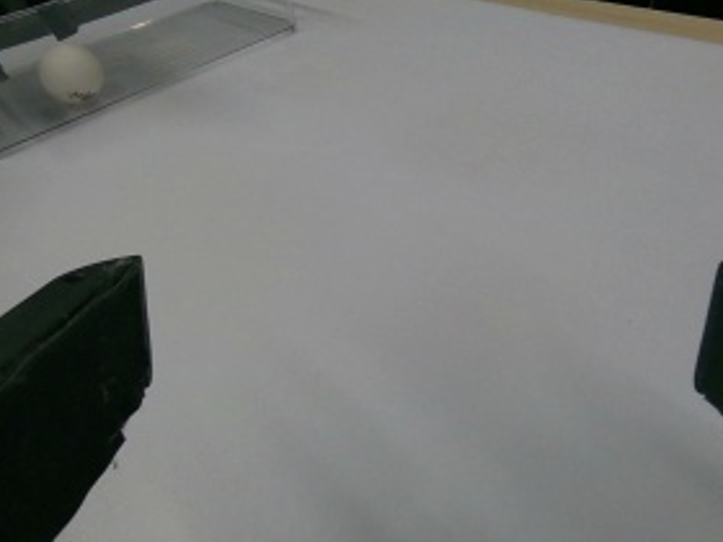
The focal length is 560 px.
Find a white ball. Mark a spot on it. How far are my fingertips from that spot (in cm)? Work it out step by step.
Where the fingertips would meet: at (410, 264), depth ≈ 11.2 cm
White ball: at (71, 73), depth ≈ 37.2 cm
Forward = object depth - fingertip depth = 37.2 - 11.2 = 26.0 cm
Right of the fingertips ≈ -20.5 cm
Down from the fingertips ≈ -11.2 cm
Straight-line distance = sqrt(forward^2 + right^2 + down^2) = sqrt(26.0^2 + (-20.5)^2 + (-11.2)^2) = 35.0 cm
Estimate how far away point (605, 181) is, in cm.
26.6
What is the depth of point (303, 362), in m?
0.204
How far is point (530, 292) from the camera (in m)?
0.217
